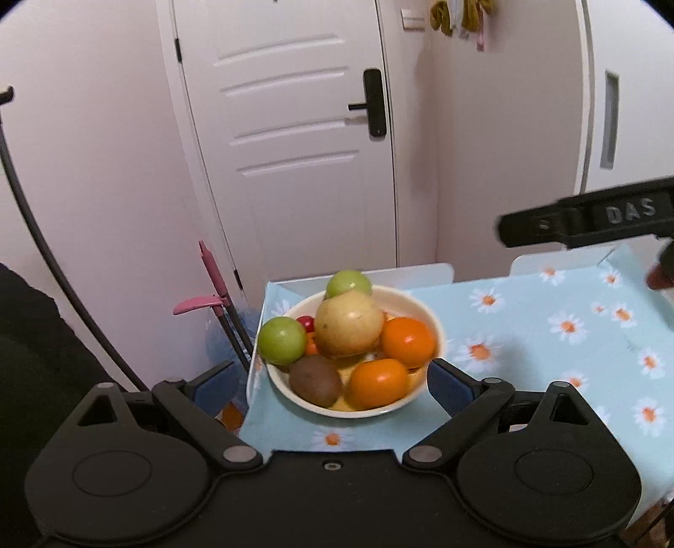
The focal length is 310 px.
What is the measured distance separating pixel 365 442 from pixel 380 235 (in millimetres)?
1178

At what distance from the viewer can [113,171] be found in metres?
0.652

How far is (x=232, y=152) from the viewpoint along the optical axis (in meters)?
1.122

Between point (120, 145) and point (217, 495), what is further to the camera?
point (120, 145)

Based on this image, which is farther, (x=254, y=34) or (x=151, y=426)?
(x=254, y=34)

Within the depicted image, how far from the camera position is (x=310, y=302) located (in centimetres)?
41.4

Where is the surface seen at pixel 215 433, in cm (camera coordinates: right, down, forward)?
(-2.9, 3.4, 6.7)

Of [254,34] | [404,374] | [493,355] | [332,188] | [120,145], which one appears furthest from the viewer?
[332,188]

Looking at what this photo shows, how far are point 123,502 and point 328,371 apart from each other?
0.278m

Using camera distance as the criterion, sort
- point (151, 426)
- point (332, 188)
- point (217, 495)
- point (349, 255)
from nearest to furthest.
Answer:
point (217, 495) → point (151, 426) → point (332, 188) → point (349, 255)

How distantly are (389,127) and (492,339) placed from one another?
1009 mm

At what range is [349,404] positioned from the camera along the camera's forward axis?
0.310 m

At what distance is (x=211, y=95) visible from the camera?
97.4 centimetres

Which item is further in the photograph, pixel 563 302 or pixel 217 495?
pixel 563 302

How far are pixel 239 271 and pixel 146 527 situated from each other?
1490 millimetres

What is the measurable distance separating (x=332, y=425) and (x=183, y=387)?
0.771 ft

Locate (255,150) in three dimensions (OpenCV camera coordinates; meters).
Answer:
(-0.308, -0.558, 1.126)

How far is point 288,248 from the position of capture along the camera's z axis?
139.5cm

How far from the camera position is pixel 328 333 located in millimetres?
313

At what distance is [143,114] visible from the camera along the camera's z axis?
769 millimetres

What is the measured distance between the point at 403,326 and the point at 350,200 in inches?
40.74

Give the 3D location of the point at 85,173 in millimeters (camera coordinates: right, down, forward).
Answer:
(-596, -285, 540)

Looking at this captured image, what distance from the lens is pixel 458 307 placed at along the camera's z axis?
1.366 ft
